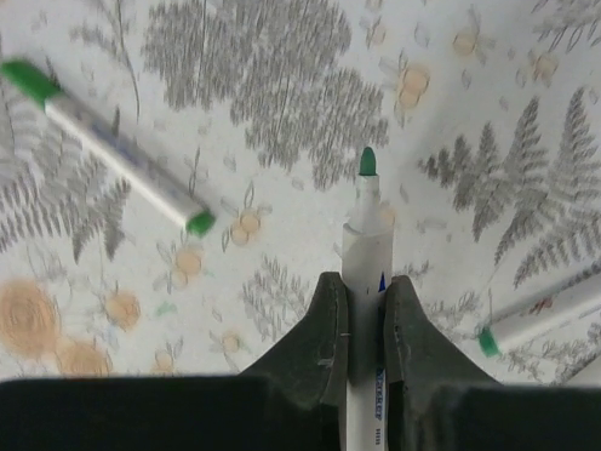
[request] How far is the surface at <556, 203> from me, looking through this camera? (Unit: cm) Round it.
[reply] 20 cm
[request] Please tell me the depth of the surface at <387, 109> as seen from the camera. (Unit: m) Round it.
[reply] 0.22 m
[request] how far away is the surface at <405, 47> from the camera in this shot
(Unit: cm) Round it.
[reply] 21 cm
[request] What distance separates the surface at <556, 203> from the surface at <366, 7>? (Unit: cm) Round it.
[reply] 11 cm
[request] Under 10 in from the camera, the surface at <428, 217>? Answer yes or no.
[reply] yes
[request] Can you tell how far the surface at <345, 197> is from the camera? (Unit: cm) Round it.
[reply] 23 cm
